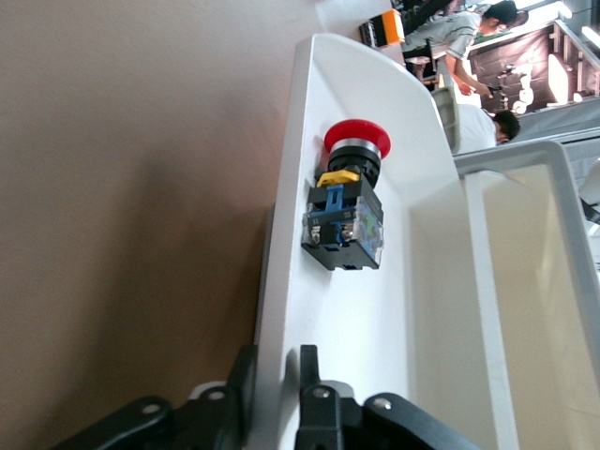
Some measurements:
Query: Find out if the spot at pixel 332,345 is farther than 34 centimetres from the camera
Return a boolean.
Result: false
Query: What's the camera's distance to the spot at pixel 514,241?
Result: 44.2 centimetres
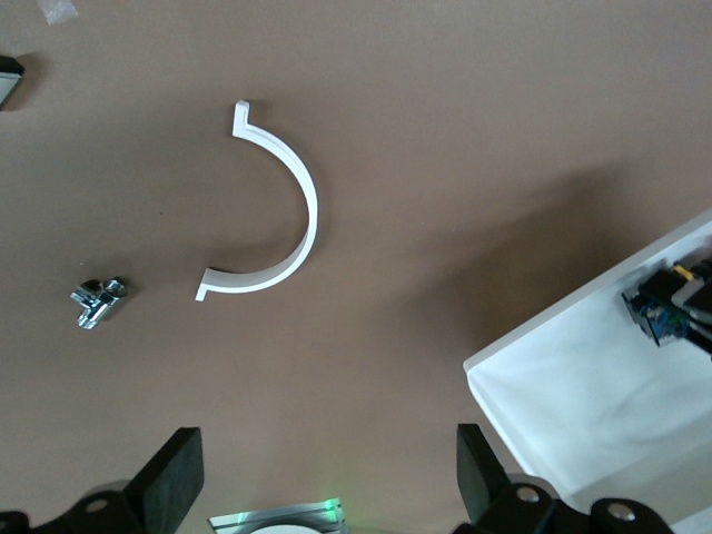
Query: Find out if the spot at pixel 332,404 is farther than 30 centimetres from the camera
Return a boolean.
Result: true
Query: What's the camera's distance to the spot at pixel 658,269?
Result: 29.1 centimetres
